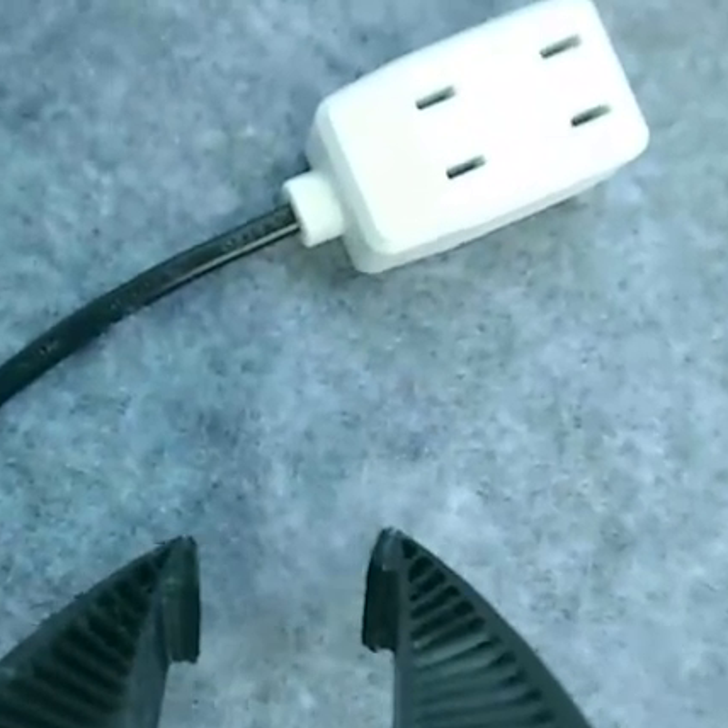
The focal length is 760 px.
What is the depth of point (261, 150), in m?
0.131
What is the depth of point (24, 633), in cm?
12.3
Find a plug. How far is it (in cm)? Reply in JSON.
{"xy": [482, 128], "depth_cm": 12.0}
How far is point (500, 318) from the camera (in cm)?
13.8
